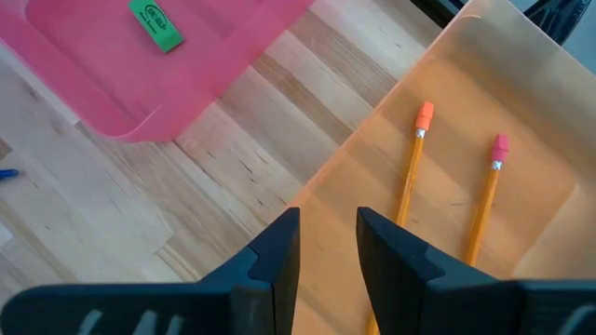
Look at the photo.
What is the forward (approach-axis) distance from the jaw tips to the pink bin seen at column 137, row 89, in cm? 15.7 centimeters
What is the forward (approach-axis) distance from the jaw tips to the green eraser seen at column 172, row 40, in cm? 17.0 centimeters
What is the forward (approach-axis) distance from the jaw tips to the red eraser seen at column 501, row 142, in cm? 14.5 centimeters
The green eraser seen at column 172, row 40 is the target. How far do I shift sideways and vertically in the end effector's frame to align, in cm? 11.8 centimeters to the left and 6.8 centimeters up
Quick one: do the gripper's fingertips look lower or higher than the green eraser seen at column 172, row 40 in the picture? Lower
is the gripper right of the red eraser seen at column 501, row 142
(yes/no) No
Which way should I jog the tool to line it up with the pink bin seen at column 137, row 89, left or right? Left
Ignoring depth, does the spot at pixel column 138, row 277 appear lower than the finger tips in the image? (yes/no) Yes
